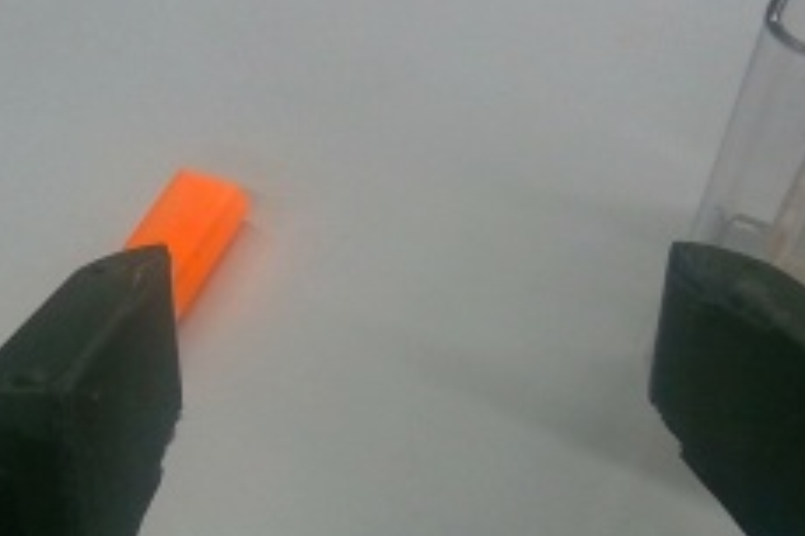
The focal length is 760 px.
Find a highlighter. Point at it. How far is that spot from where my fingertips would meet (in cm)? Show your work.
Where the fingertips would meet: at (422, 359), depth ≈ 11.2 cm
Highlighter: at (187, 232), depth ≈ 21.0 cm
Ahead = object depth - fingertip depth = 21.0 - 11.2 = 9.8 cm
Right of the fingertips ≈ -5.7 cm
Down from the fingertips ≈ -2.8 cm
Straight-line distance = √(ahead² + right² + down²) = √(9.8² + (-5.7)² + (-2.8)²) = 11.7 cm
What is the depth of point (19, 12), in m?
0.300
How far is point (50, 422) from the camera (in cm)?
6.8
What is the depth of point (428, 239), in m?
0.216
